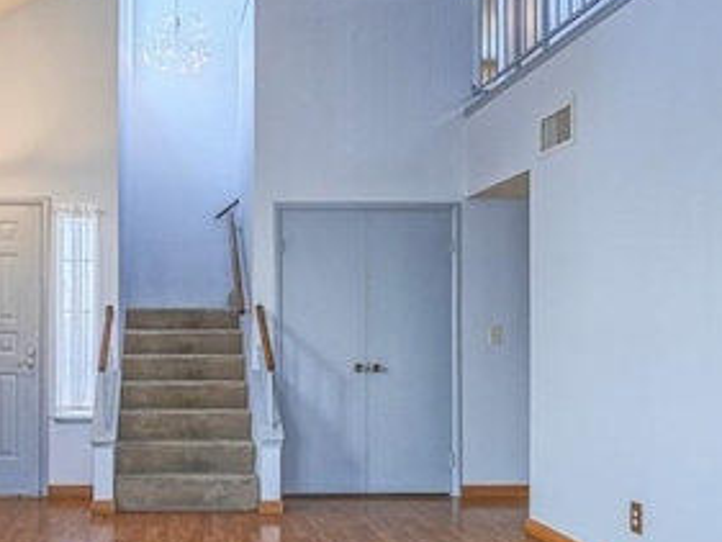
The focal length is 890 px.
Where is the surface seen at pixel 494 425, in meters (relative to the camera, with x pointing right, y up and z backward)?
(0.87, -1.06, -6.29)

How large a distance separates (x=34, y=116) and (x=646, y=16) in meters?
3.86

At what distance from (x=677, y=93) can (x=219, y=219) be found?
15.8ft

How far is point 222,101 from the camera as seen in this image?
8.26m

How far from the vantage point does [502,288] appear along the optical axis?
6.39 metres

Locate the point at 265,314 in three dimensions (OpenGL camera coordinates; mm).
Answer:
(-673, -306, -6125)

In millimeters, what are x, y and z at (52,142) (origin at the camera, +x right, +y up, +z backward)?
(-2146, 901, -5960)

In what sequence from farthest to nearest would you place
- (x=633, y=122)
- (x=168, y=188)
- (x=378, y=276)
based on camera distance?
(x=168, y=188), (x=378, y=276), (x=633, y=122)

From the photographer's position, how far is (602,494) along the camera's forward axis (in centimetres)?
444

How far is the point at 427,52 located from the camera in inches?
254

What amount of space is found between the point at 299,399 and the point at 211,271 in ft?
7.69

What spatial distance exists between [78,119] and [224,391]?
2.18 metres

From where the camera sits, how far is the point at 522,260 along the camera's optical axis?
643cm

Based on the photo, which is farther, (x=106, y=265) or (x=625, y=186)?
(x=106, y=265)

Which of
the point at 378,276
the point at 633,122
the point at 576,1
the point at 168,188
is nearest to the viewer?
the point at 633,122

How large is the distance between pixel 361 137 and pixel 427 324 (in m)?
1.38

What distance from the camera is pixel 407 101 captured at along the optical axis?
6.40 meters

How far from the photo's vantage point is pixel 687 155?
12.7 ft

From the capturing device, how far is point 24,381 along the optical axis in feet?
19.1

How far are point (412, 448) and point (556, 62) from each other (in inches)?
107

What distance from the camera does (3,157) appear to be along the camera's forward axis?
232 inches

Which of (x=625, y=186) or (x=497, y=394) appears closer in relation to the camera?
(x=625, y=186)

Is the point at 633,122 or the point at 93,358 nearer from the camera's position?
the point at 633,122
